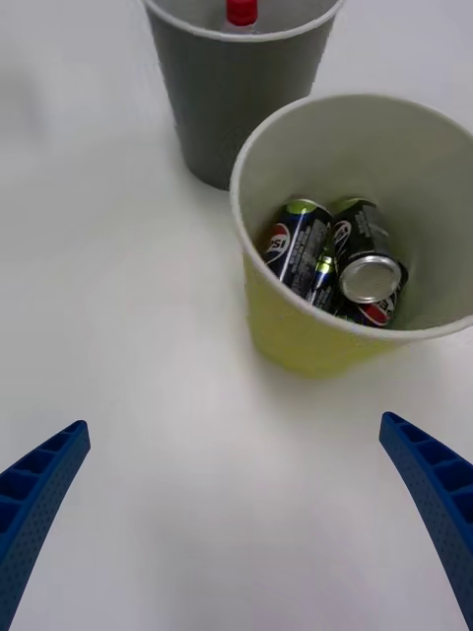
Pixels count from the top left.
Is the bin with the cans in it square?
No, it's round

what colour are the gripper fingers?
Blue

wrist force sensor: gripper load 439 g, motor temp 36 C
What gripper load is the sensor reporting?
The gripper load reads 439 g.

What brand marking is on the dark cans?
Pepsi logo

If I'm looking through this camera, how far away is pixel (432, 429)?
425 millimetres

